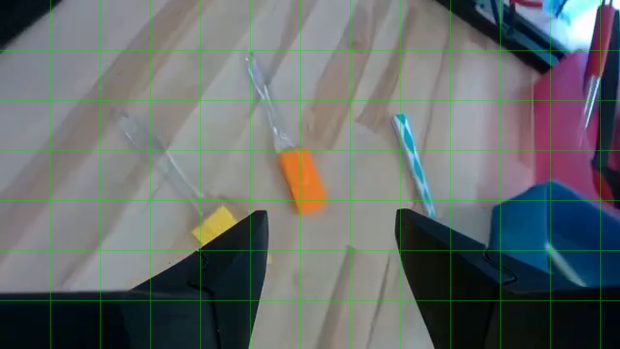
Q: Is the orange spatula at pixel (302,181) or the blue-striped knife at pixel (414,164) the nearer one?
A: the orange spatula
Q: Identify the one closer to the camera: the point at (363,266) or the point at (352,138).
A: the point at (363,266)
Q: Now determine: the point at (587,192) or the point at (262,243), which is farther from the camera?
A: the point at (587,192)
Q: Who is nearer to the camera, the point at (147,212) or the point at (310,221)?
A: the point at (147,212)
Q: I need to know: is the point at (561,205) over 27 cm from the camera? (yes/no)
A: yes
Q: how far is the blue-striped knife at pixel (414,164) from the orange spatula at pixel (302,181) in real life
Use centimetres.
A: around 13.2 cm
